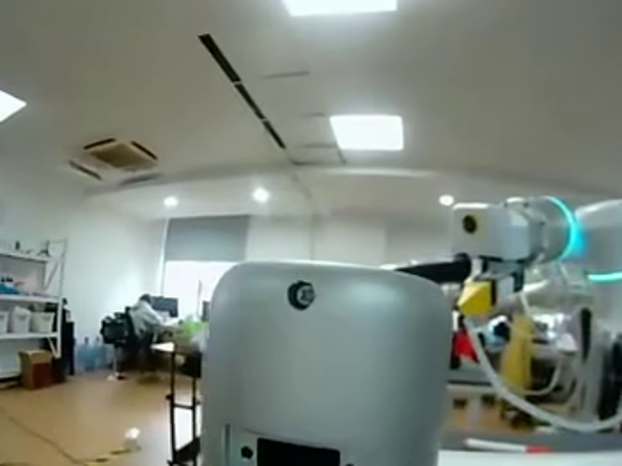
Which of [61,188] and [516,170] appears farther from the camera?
[61,188]

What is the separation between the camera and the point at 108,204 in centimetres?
488.8

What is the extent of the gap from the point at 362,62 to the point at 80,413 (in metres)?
3.50

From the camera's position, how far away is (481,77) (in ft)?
7.42

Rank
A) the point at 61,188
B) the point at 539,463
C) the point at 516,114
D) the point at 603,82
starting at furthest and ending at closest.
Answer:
the point at 61,188
the point at 516,114
the point at 603,82
the point at 539,463

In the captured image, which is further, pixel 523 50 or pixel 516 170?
pixel 516 170

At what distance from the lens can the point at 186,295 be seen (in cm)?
513.8

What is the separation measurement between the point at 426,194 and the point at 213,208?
2.88 m

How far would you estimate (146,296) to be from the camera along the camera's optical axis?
16.491 ft

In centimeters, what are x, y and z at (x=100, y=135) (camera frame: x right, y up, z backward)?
(-212.2, 109.8, -330.6)

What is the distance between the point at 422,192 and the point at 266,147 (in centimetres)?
185.6

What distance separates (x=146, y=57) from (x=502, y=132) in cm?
283.1

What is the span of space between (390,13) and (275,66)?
0.91 metres

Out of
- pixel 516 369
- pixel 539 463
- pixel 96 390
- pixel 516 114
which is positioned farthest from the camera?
pixel 96 390

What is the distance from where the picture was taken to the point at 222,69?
8.181 feet

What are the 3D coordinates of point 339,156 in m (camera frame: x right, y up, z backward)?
(0.278, 0.805, -3.886)

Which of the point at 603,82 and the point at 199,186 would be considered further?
the point at 199,186

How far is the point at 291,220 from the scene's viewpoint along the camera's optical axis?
518.9cm

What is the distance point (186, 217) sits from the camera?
5574 mm

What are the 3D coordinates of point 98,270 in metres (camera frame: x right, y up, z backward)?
(-2.971, -0.344, -4.641)

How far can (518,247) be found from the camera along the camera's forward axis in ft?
1.26

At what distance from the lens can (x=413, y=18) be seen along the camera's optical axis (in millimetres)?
1878

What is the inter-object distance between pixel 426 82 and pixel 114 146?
3054 millimetres
